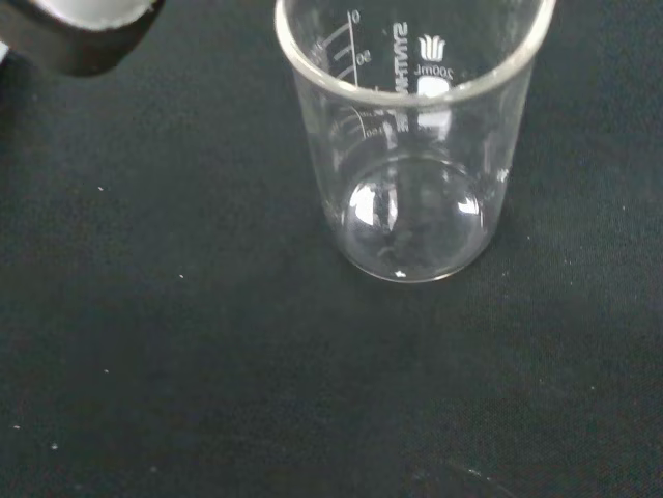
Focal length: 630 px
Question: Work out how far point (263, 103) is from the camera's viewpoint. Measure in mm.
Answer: 275 mm

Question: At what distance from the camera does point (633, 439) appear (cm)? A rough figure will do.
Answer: 19 cm

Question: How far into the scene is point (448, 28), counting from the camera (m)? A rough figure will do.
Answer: 0.20 m

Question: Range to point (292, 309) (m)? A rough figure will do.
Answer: 0.22 m

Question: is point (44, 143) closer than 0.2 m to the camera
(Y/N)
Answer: N

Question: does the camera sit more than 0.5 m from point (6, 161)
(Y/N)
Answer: N

